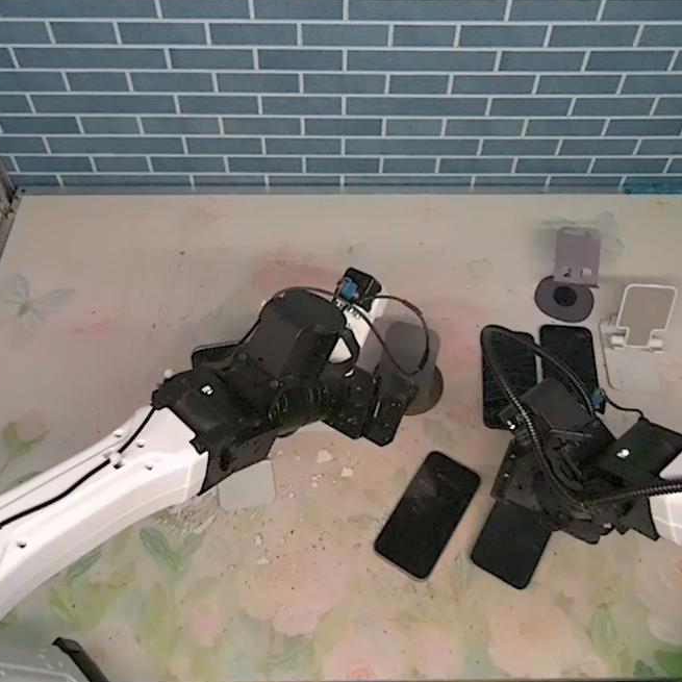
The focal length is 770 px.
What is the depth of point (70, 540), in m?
0.483
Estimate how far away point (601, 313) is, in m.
1.093
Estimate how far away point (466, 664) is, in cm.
80.0
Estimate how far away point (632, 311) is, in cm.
98.4
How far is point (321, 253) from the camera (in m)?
1.160
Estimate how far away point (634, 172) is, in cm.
126.5
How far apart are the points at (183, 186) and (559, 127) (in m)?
0.616
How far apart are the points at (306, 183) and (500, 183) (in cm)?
32.4
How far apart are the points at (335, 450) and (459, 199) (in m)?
0.498
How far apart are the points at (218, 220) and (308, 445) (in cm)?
42.0
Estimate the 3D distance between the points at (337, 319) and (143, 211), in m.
0.687
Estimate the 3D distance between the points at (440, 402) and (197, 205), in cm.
51.4
